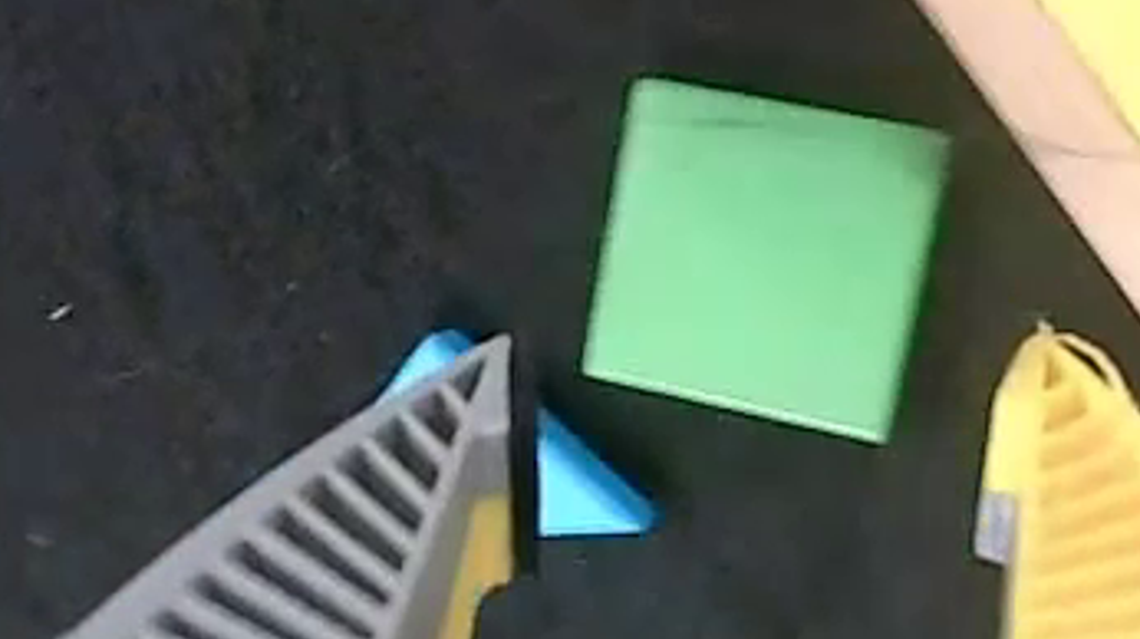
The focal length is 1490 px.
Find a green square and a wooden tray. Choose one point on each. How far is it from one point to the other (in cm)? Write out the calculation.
Green square: at (766, 251), depth ≈ 16.6 cm
Wooden tray: at (1088, 133), depth ≈ 16.0 cm
Difference in the image plane ≈ 3.6 cm
Depth difference = 16.6 - 16.0 = 0.6 cm
Straight-line distance = √(difference in the image plane² + depth difference²) = √(3.6² + 0.6²) = 3.6 cm
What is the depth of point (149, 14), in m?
0.191
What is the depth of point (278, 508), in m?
0.105
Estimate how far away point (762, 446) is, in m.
0.175
